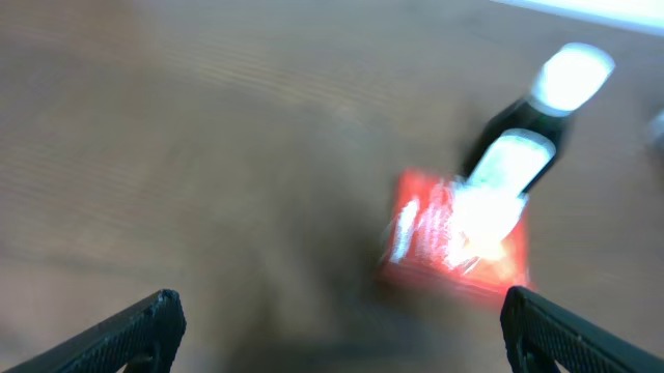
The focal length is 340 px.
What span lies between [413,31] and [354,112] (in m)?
0.178

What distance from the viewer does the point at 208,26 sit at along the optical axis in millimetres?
378

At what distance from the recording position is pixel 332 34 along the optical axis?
39.3cm

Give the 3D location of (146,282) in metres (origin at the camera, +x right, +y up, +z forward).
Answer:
(-0.115, -0.058, 0.205)

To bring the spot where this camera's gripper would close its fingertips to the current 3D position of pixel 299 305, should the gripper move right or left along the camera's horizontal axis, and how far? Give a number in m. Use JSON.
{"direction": "left", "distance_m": 0.020}

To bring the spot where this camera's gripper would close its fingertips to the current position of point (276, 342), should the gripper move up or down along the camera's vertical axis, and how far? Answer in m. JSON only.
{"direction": "down", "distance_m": 0.055}

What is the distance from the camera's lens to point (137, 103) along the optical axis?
11.59 inches

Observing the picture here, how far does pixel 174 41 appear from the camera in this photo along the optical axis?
0.354m

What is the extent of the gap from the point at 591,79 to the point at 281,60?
269 mm

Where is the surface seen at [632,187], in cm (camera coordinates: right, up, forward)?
(26.2, 0.0, 29.2)

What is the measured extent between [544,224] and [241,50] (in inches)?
12.96

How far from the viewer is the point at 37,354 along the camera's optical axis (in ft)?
0.581

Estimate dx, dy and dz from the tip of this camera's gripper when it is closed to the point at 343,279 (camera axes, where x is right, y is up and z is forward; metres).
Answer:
(0.007, -0.026, 0.123)

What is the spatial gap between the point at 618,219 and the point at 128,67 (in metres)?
0.455

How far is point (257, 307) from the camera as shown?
20.2cm

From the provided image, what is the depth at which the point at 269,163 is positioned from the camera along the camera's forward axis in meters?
0.268

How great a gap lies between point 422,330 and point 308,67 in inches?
10.57

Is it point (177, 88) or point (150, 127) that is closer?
point (150, 127)

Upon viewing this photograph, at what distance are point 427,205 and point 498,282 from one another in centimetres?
6.0

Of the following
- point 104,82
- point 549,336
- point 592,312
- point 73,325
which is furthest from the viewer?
point 104,82

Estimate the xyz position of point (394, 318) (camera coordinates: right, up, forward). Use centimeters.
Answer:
(3.7, -8.1, 20.6)

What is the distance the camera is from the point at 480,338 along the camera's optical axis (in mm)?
204

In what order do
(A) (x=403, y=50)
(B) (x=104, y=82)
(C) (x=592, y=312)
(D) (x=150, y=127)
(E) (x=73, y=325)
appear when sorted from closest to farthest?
(E) (x=73, y=325) < (C) (x=592, y=312) < (D) (x=150, y=127) < (B) (x=104, y=82) < (A) (x=403, y=50)

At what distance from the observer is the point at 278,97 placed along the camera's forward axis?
31.6 centimetres

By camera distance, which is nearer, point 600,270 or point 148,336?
point 148,336

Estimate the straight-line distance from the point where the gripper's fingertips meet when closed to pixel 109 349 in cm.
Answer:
5.3
